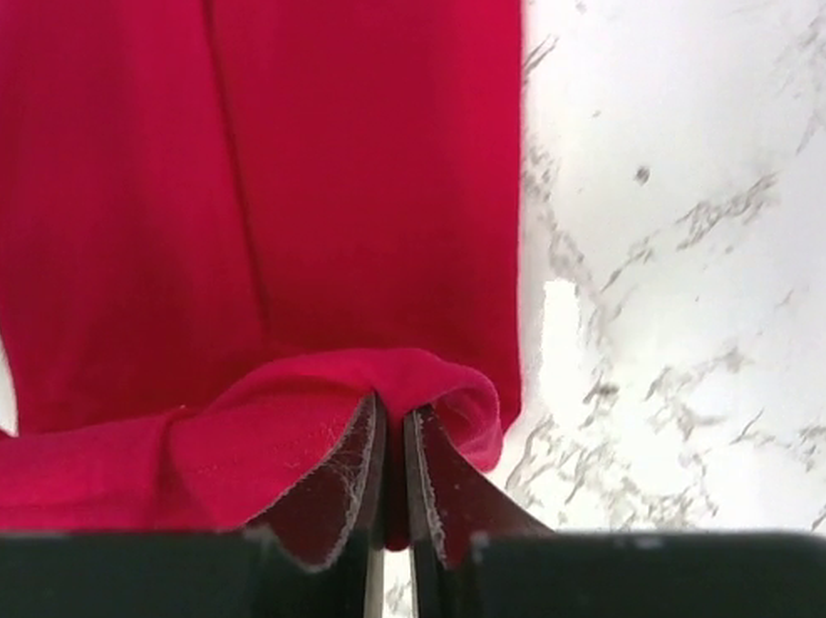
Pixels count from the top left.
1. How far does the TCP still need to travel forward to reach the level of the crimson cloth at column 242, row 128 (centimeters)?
13.1 cm
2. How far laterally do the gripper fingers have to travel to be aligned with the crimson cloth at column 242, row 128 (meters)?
Left 0.057 m
